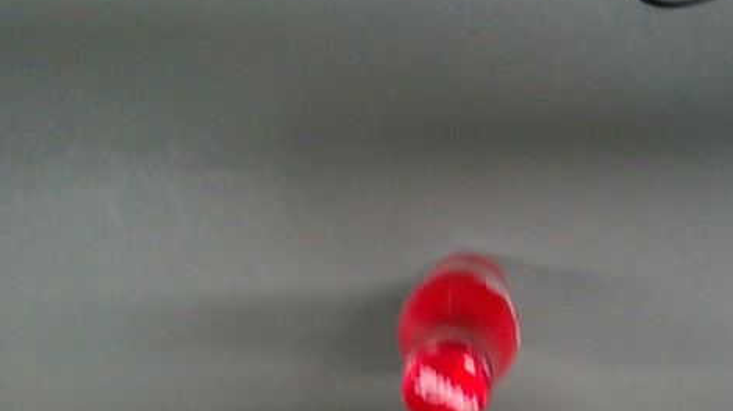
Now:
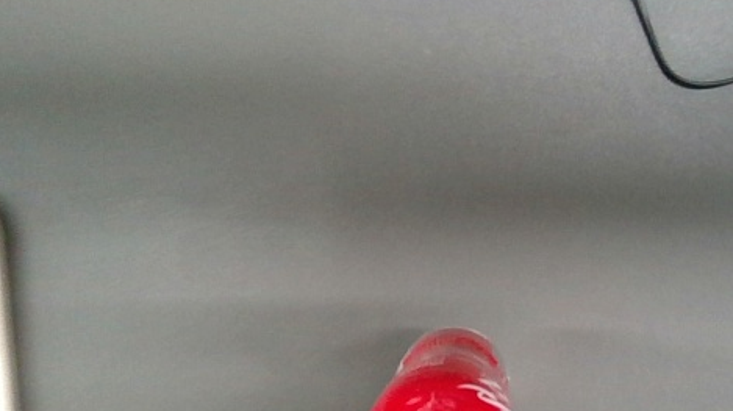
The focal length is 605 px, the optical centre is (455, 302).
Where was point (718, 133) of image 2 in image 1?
[692, 55]
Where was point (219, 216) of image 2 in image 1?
[160, 165]
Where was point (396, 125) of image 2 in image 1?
[347, 58]
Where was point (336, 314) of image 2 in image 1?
[293, 267]
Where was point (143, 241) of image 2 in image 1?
[78, 196]
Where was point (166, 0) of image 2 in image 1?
out of view
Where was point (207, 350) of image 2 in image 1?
[155, 312]
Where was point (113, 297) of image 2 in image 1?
[50, 258]
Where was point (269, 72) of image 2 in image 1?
[206, 4]
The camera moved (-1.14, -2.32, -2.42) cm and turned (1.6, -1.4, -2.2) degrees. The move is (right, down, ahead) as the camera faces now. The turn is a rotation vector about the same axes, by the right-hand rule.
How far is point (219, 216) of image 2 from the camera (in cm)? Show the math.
In image 1: (160, 165)
Lens distortion: small
Without the rotation = (160, 165) rotated by (-1.6, 1.4, 2.2) degrees = (185, 173)
Parallax in y = 173 - 216 = -43 px
Pixels from centre = 173 - 302 = -129 px
Depth = (focal length × move down - pixels from centre × move ahead) / parallax = (605 × (-2.32) - (-129) × (-2.42)) / (-43) = (-1403.6 - 312.18) / (-43) = -1715.78 / (-43) = 39.9 cm
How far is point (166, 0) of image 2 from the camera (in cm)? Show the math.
In image 1: out of view, so can't triangulate
Estimated depth ≈ 37.7 cm
